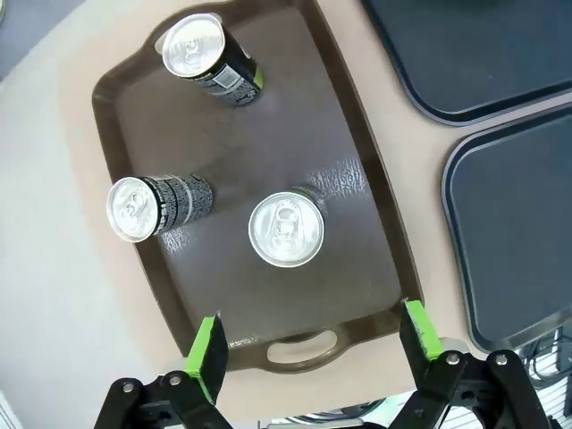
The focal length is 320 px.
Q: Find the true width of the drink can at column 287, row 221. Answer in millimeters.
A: around 51mm
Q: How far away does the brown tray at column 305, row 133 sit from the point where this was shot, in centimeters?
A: around 32.0cm
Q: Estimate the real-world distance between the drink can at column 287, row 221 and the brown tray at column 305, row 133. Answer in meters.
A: around 0.136m
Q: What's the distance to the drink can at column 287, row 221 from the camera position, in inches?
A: around 8.5in
